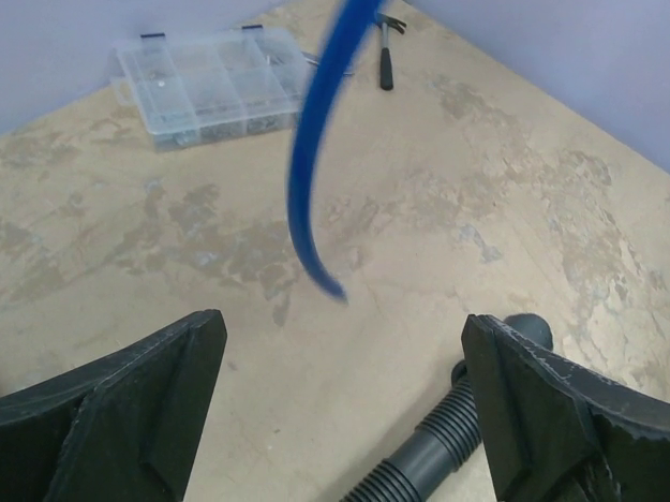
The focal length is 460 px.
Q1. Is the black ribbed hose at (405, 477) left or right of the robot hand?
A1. Right

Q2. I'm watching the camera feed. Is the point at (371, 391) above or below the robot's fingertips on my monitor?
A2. Below

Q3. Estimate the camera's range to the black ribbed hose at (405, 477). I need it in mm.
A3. About 333 mm

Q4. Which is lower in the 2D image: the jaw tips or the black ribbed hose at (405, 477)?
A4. The black ribbed hose at (405, 477)

